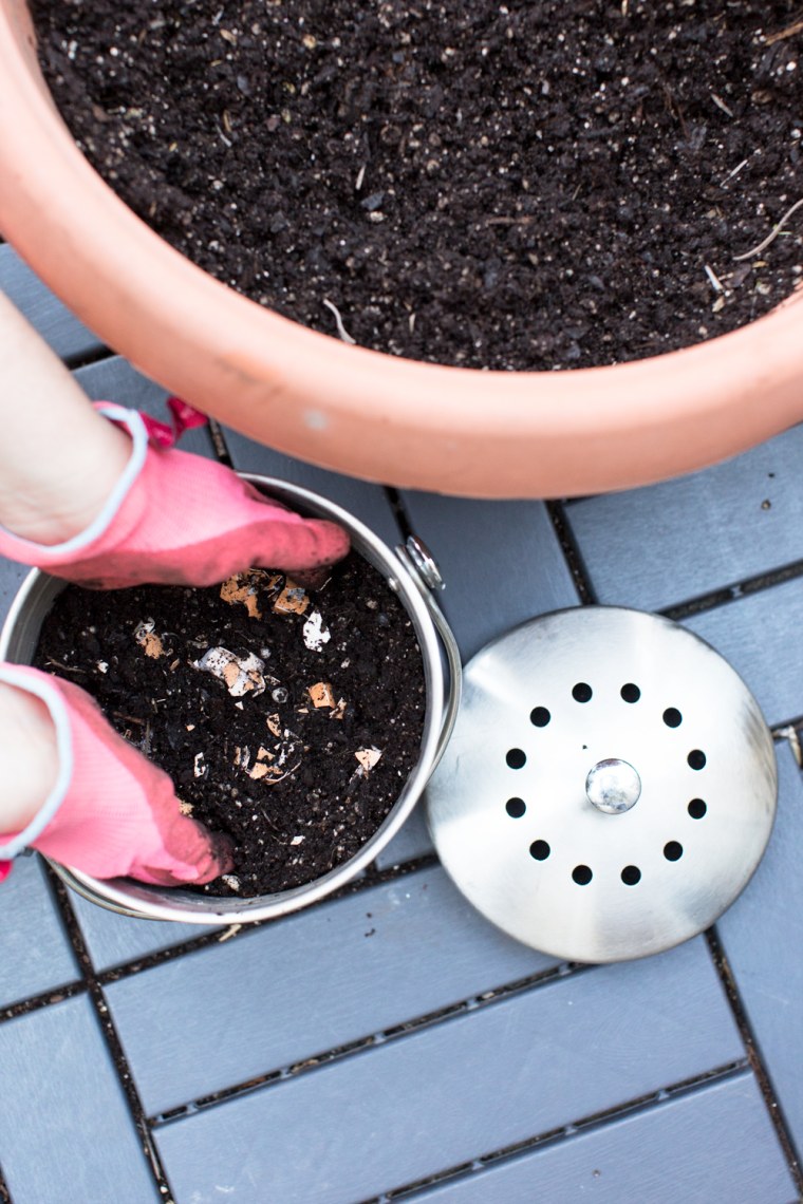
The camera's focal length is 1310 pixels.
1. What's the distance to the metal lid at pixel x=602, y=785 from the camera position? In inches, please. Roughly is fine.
25 inches
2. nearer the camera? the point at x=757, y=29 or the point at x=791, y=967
the point at x=757, y=29
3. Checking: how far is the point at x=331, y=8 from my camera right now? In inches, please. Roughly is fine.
20 inches
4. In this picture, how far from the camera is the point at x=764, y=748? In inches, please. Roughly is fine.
27 inches
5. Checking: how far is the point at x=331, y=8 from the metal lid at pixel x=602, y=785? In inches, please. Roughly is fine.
15 inches
